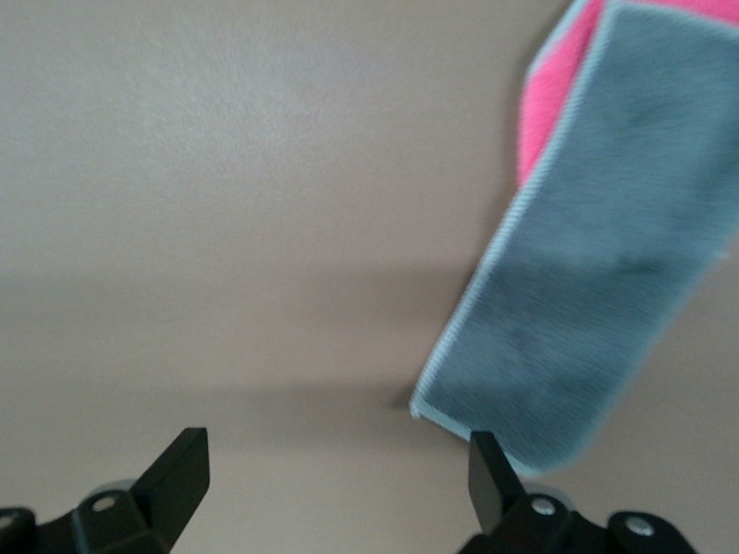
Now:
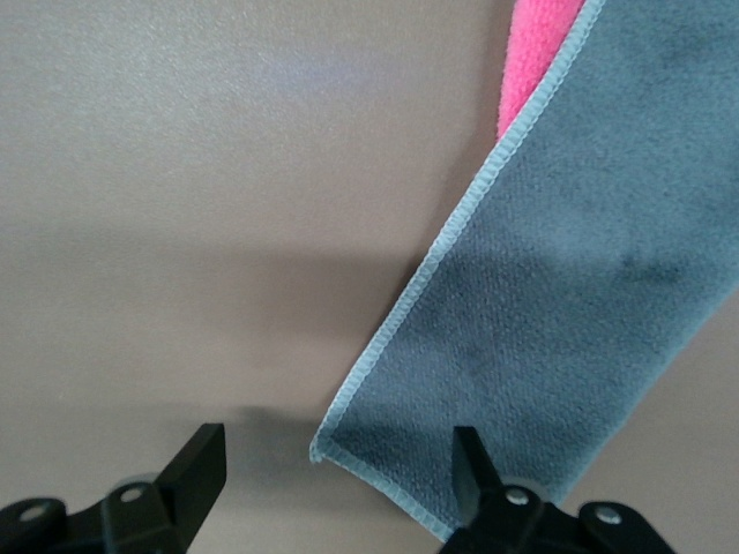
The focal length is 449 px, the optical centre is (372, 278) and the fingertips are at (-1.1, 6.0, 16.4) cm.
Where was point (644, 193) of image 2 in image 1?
[628, 213]
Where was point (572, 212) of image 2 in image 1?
[577, 232]
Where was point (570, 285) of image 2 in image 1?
[582, 281]
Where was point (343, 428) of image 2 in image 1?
[432, 393]
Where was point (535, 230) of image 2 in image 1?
[552, 246]
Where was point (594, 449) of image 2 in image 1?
[613, 395]
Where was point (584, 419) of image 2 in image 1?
[603, 374]
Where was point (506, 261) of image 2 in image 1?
[535, 269]
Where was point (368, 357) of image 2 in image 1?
[445, 343]
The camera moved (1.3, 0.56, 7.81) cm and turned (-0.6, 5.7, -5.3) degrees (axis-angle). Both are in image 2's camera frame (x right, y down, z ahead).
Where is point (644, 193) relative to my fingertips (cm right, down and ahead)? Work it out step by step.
Match in image 1: (628, 213)
Lens distortion: small
With the camera's turn undone = (628, 213) rotated by (0.6, -5.7, 5.3) degrees = (577, 232)
Shift in x = 577 - 644 = -67 px
Pixels from centre = 577 - 372 = 205 px
Depth = (focal length * move right - pixels from centre * move ahead) / shift = (449 * 1.3 - 205 * 7.81) / (-67) = (583.7 - 1601.05) / (-67) = -1017.35 / (-67) = 15.2 cm
Right of the camera = (x - centre x) * depth / focal length = (644 - 372) * 15.2 / 449 = 9.2 cm
Down from the camera = (y - centre y) * depth / focal length = (193 - 278) * 15.2 / 449 = -2.9 cm
From the fingertips = (right, down, depth) - fingertips = (9.2, -2.9, 15.2) - (-1.1, 6.0, 16.4) = (10.3, -8.9, -1.2) cm
Between the fingers? no
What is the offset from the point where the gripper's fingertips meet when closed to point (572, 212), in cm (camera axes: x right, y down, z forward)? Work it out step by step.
Match in image 1: (577, 232)
Lens distortion: small
With the camera's turn undone = (577, 232) rotated by (0.6, -5.7, 5.3) degrees = (529, 246)
Shift in x = 529 - 572 = -43 px
Pixels from centre = 529 - 372 = 157 px
Depth = (focal length * move right - pixels from centre * move ahead) / shift = (449 * 1.3 - 157 * 7.81) / (-43) = (583.7 - 1226.17) / (-43) = -642.47 / (-43) = 14.9 cm
Right of the camera = (x - centre x) * depth / focal length = (572 - 372) * 14.9 / 449 = 6.6 cm
Down from the camera = (y - centre y) * depth / focal length = (212 - 278) * 14.9 / 449 = -2.2 cm
From the fingertips = (right, down, depth) - fingertips = (6.6, -2.2, 14.9) - (-1.1, 6.0, 16.4) = (7.7, -8.2, -1.5) cm
Between the fingers? no
